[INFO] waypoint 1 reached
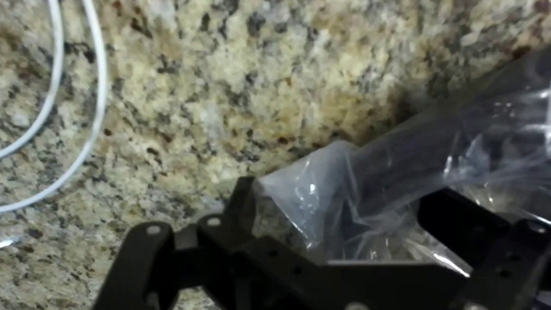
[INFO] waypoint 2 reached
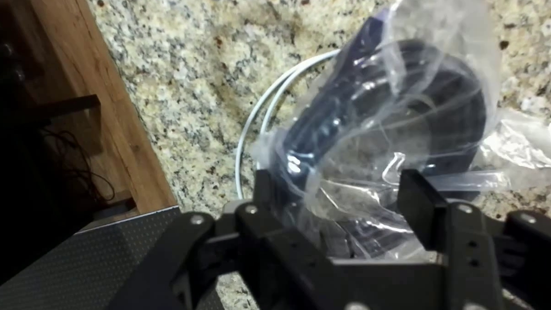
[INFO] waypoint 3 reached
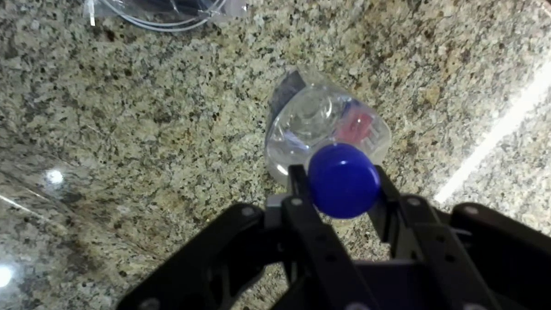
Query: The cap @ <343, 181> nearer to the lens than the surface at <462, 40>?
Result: Yes.
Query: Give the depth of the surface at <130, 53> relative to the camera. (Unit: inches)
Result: 14.7 in.
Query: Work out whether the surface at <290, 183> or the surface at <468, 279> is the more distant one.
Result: The more distant is the surface at <290, 183>.
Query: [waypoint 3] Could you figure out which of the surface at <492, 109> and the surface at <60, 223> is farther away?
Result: It would be the surface at <492, 109>.
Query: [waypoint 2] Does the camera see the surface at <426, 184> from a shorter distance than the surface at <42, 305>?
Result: Yes.
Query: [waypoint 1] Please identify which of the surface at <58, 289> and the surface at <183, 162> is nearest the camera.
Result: The surface at <183, 162> is in front.
